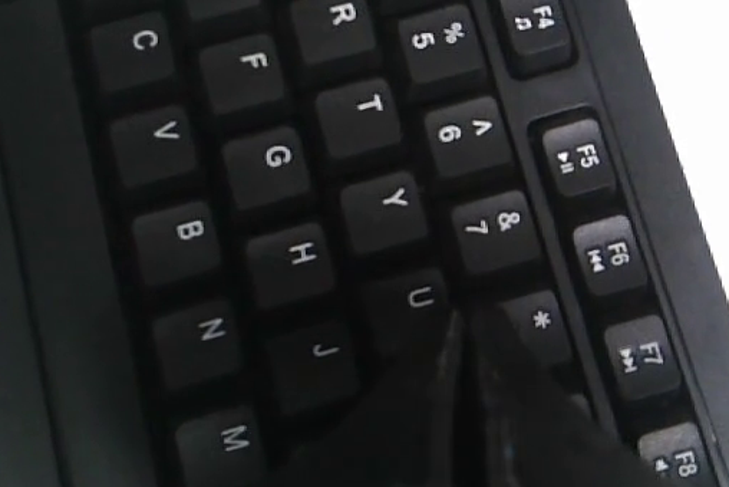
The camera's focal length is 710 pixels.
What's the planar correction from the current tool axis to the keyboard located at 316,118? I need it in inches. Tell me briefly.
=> Move the gripper 1.1in to the left and 1.6in up.
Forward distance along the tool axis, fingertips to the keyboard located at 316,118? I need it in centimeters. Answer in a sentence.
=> Counting only the direction the gripper points, the keyboard located at 316,118 is ahead of the jaw tips by 3.0cm.
